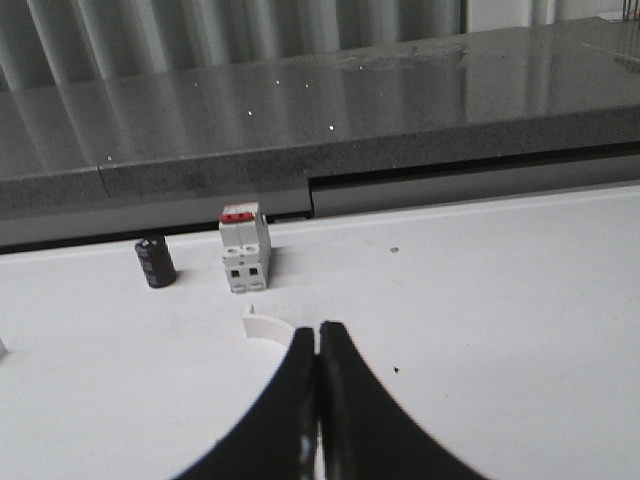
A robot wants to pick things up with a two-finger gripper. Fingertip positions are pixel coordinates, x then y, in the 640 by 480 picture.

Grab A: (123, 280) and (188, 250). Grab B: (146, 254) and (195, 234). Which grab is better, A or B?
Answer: A

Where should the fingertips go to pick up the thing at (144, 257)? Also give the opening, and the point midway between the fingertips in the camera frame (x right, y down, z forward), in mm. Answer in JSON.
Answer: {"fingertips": [[126, 274], [187, 258]], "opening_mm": 61, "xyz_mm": [-161, 38, 500]}

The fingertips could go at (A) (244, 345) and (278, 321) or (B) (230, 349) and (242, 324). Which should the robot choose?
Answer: A

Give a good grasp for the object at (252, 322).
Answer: [[257, 356], [273, 312]]

